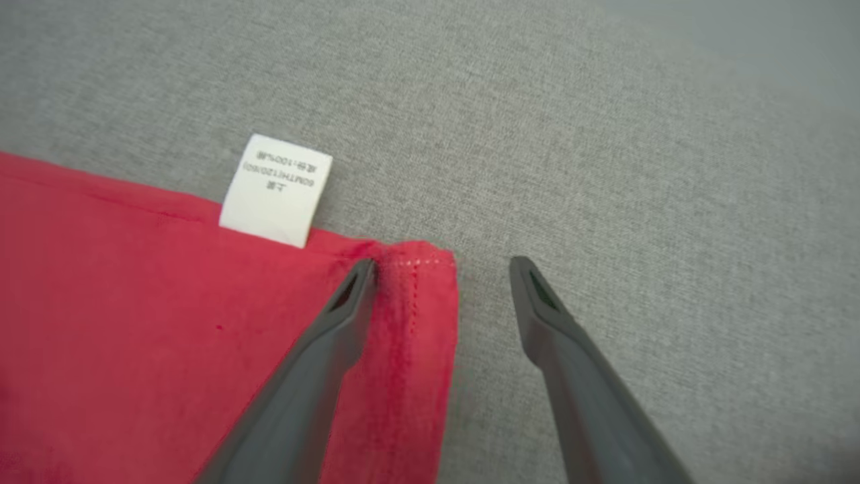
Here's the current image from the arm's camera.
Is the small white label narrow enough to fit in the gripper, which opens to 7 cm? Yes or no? Yes
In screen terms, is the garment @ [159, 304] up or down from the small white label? down
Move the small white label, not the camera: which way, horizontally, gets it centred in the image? right
